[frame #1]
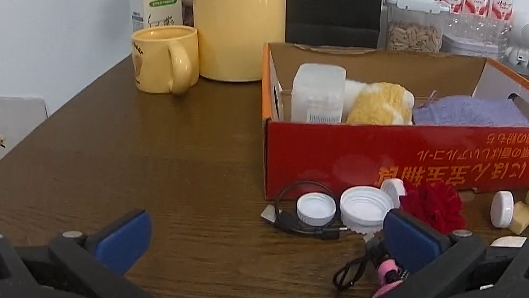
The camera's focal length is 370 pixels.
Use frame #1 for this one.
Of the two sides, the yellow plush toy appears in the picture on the right.
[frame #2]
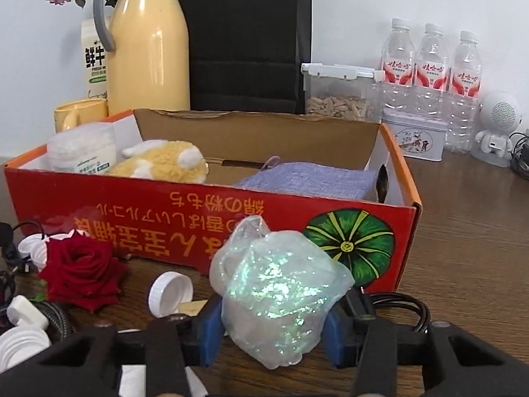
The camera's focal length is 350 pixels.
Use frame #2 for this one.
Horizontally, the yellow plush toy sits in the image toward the left.
